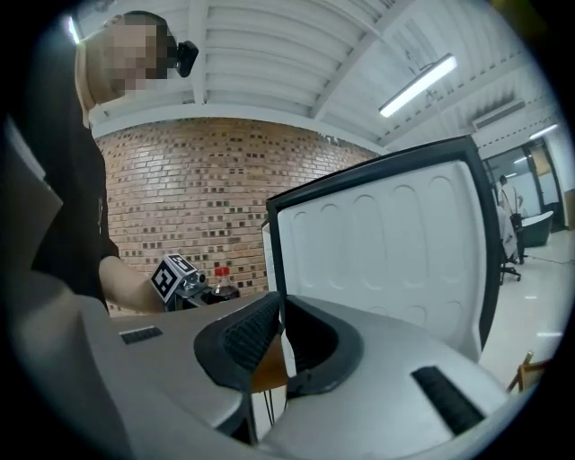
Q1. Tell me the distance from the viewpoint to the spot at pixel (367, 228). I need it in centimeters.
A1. 19.5

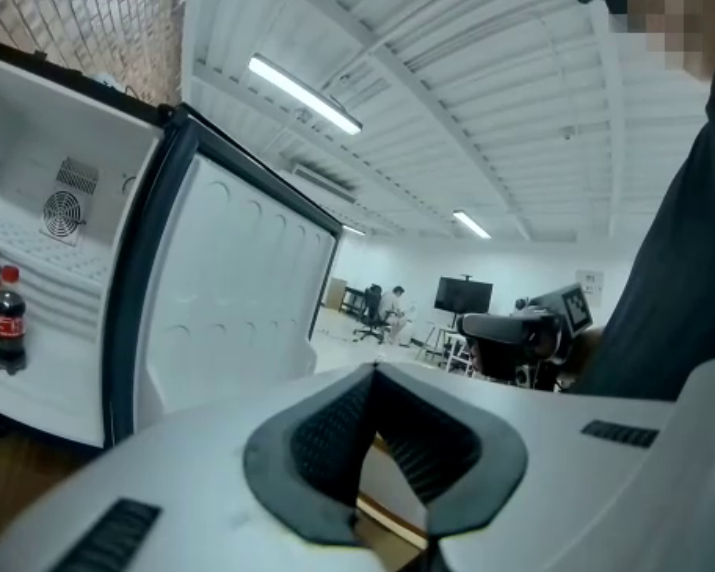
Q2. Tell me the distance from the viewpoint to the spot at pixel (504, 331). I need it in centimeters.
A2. 24.9

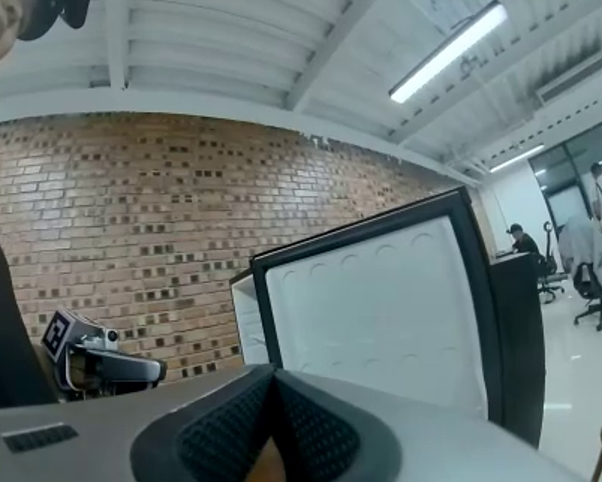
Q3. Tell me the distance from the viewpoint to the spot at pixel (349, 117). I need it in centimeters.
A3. 254.6

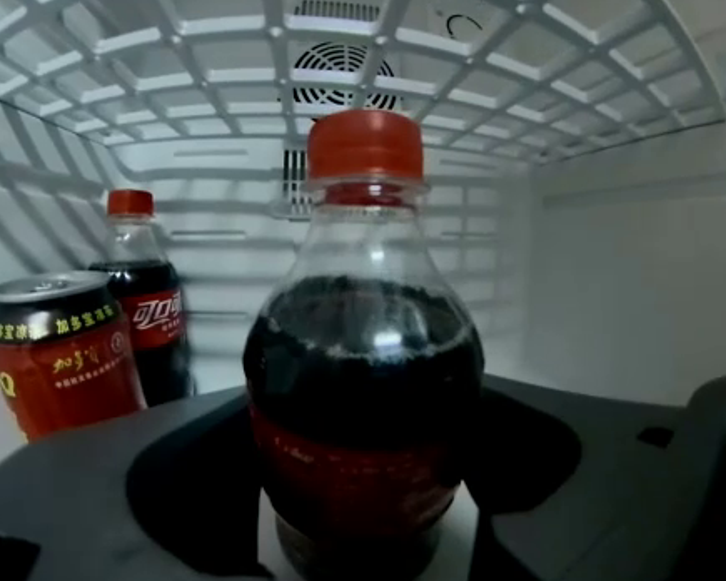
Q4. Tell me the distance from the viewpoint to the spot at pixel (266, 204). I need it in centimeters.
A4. 17.0

